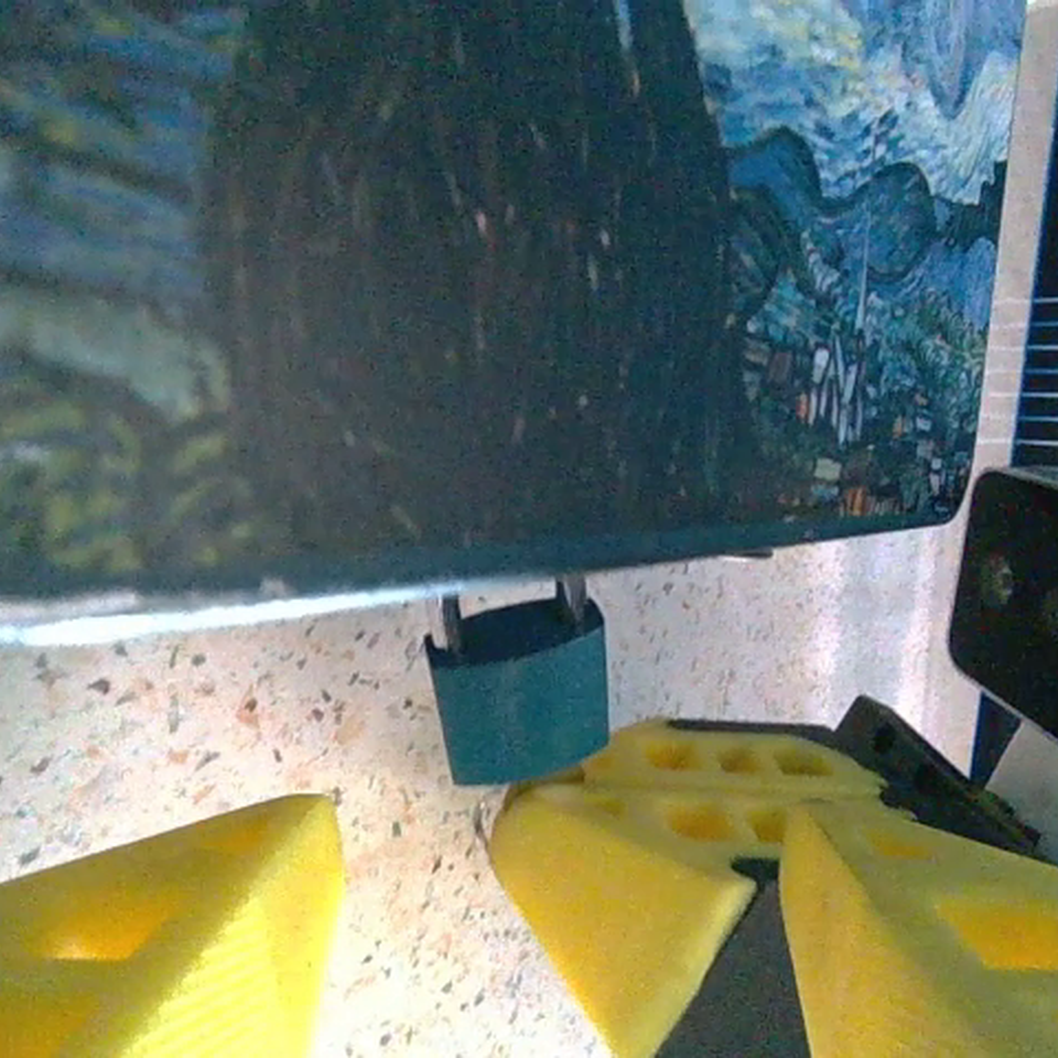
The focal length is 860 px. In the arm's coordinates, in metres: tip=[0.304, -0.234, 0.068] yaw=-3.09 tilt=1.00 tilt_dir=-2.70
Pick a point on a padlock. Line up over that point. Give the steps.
Padlock: pixel (516, 691)
Where the gripper would land: (243, 726)
Error right in the picture ≈ 0.016 m
Error up in the picture ≈ 0.008 m
Picture right, in the arm's axes = (cos(yaw), sin(yaw)) = (cos(-3.09), sin(-3.09)) = (-0.999, -0.052)
Picture up, in the arm's axes = (-sin(yaw), cos(yaw)) = (0.052, -0.999)
Move = error right × picture right + error up × picture up = 0.016 × (-0.999, -0.052) + 0.008 × (0.052, -0.999) = (-0.016, -0.009) m
Goal = tip + move = (0.304, -0.234) + (-0.016, -0.009) = (0.288, -0.243) m
Length of the move = √((-0.016)² + (-0.009)²) = 0.018 m
Already lined up (within 0.02 m)? 0.018 < 0.02, so yes
